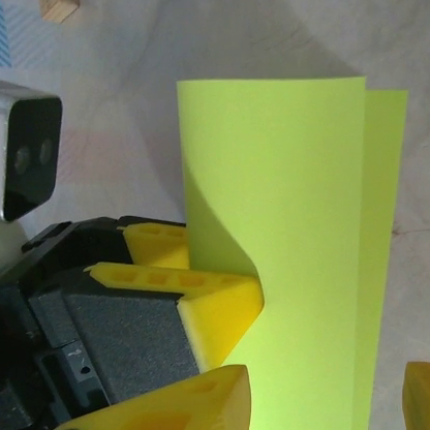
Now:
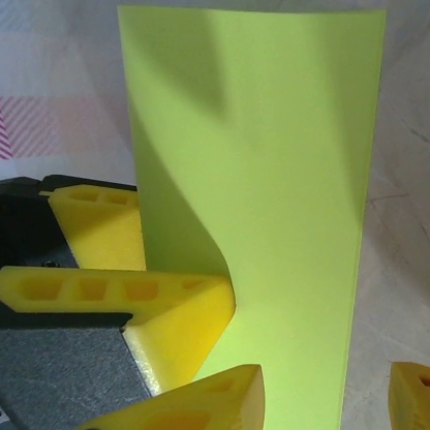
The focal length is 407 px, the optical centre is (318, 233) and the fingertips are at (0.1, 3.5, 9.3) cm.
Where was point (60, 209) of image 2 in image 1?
[131, 238]
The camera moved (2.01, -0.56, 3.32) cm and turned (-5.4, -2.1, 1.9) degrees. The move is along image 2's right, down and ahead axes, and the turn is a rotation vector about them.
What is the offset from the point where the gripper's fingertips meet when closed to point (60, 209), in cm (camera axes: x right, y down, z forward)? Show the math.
In image 1: (131, 238)
Lens distortion: small
With the camera's turn undone = (131, 238) rotated by (5.4, 2.1, -1.9) degrees = (148, 206)
Disparity in x = 148 − 60 = 88 px
Pixels from centre = 148 − 318 = -170 px
Depth = (focal length × move right − pixels from centre × move ahead) ÷ disparity = (407 × 2.01 − (-170) × 3.32) ÷ 88 = (818.07 − (-564.4)) ÷ 88 = 1382.47 ÷ 88 = 15.7 cm
Right of the camera = (x − centre x) × depth ÷ focal length = (60 − 318) × 15.7 ÷ 407 = -10.0 cm
Down from the camera = (y − centre y) × depth ÷ focal length = (209 − 233) × 15.7 ÷ 407 = -0.9 cm
Offset = (right, down, depth) − fingertips = (-10.0, -0.9, 15.7) − (0.1, 3.5, 9.3) = (-10.1, -4.4, 6.4) cm
Would closing now pinch that exact spot? no
